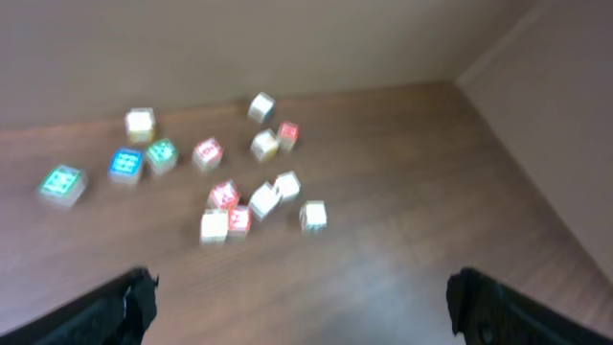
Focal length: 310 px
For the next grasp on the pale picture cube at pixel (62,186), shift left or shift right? left
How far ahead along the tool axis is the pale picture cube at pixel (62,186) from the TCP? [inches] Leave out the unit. 9.4
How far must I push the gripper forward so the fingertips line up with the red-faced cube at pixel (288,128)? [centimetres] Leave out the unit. 42.9
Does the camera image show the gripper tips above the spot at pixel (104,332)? yes
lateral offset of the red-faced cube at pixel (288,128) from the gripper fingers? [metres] left 0.032
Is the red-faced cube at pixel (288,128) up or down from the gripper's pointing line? down
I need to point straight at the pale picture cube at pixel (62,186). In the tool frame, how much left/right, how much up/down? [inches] left 11.1, down 3.8
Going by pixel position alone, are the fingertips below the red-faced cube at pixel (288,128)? yes
